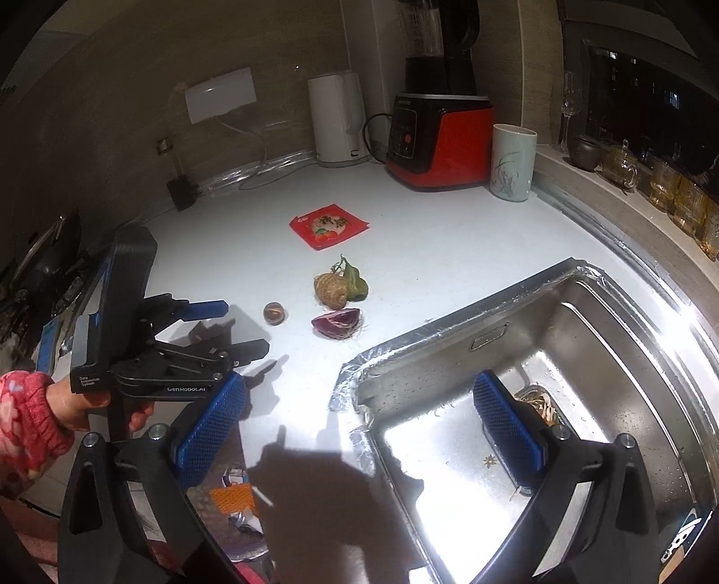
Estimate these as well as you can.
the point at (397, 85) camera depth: 51.6 centimetres
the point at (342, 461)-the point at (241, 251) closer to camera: the point at (342, 461)
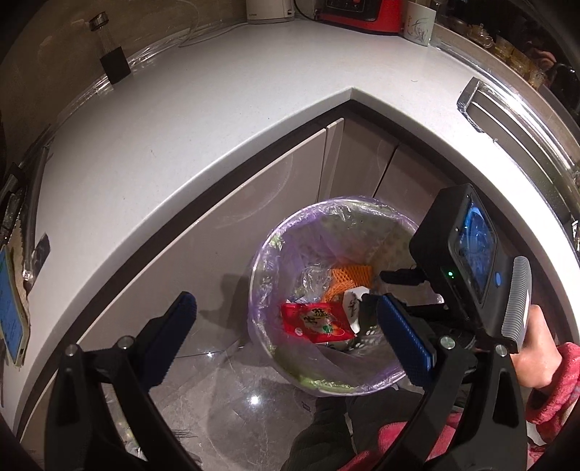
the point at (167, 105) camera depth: 21.5 centimetres
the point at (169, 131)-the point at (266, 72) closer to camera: the point at (169, 131)
